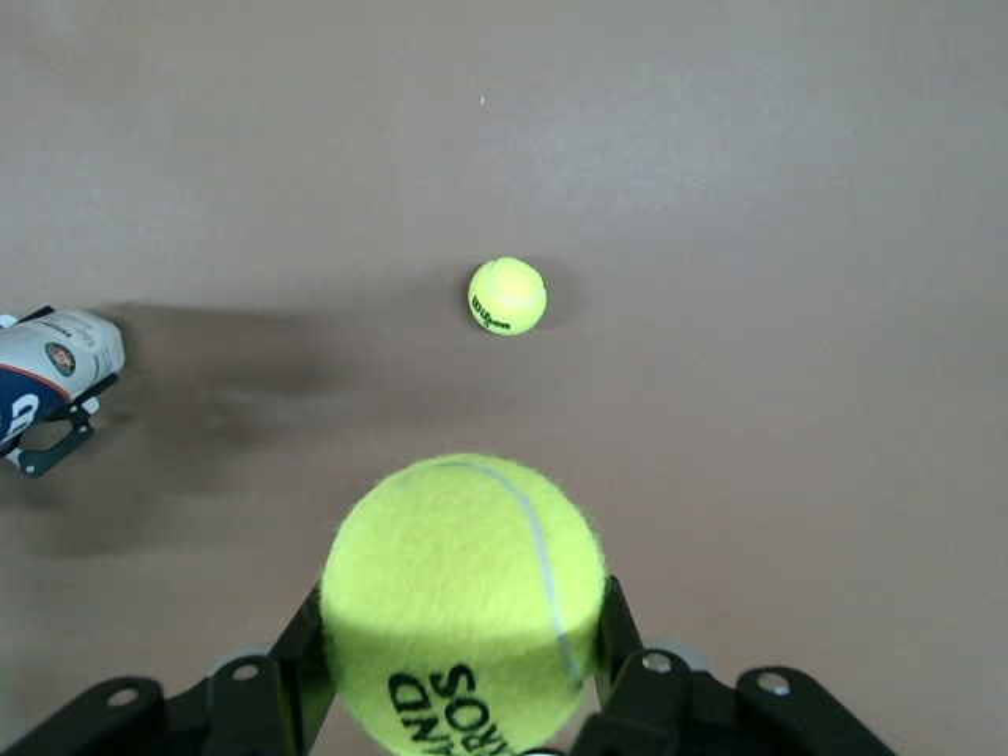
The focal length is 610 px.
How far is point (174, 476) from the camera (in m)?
0.627
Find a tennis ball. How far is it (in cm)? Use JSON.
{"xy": [463, 586], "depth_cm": 11.8}
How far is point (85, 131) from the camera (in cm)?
54.2
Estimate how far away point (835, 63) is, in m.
0.512
